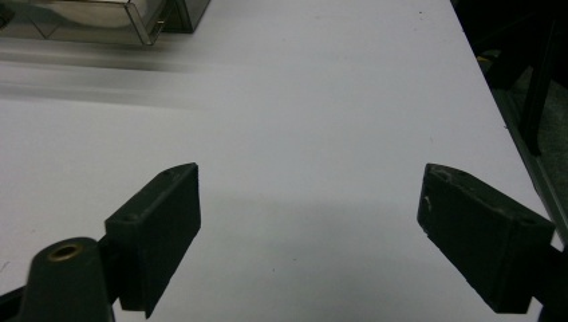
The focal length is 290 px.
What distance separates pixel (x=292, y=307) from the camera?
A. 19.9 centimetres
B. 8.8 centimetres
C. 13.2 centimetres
C. 13.2 centimetres
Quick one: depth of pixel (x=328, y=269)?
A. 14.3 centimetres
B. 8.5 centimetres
A. 14.3 centimetres
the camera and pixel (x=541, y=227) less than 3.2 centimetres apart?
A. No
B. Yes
A. No
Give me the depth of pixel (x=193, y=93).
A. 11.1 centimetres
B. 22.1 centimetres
B. 22.1 centimetres
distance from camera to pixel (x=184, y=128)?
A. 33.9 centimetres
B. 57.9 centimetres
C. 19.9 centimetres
C. 19.9 centimetres
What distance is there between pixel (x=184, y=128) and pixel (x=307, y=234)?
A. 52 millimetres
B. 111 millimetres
B. 111 millimetres
